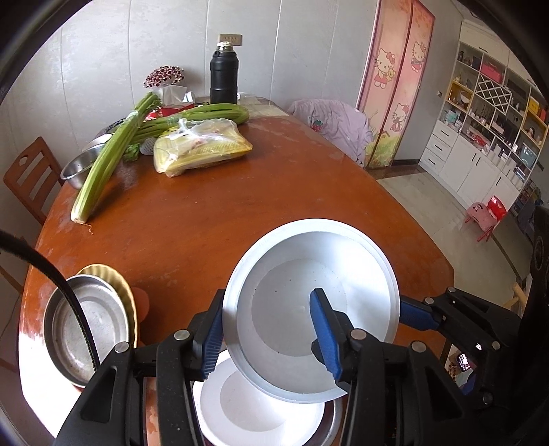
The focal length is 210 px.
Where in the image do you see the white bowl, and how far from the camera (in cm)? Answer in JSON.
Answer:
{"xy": [286, 308], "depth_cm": 14.1}

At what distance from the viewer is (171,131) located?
428 millimetres

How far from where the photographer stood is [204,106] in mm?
519

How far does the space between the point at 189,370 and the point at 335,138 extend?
4.823ft

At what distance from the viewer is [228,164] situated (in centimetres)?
44.3

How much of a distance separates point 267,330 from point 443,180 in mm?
3200

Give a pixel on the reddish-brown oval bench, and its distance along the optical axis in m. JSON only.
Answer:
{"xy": [213, 213], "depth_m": 0.341}

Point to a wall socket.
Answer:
(230, 39)

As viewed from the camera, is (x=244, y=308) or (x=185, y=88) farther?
(x=185, y=88)

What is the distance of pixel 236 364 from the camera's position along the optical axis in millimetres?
93

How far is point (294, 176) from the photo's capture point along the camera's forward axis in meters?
0.433

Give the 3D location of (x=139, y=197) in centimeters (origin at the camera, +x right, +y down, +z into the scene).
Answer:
(-26.5, -8.4, 35.5)

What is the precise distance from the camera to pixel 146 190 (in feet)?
1.210

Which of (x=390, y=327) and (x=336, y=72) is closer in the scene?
(x=390, y=327)

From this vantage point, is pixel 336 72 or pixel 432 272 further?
pixel 336 72

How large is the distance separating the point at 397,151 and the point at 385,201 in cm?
225.4

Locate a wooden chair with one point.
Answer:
(27, 178)

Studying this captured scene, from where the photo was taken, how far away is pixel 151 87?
0.648 m

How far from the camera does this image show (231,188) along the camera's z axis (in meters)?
0.388

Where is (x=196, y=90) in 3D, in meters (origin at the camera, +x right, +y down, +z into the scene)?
(-0.402, -0.786, 0.853)

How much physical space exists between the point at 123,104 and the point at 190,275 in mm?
1088
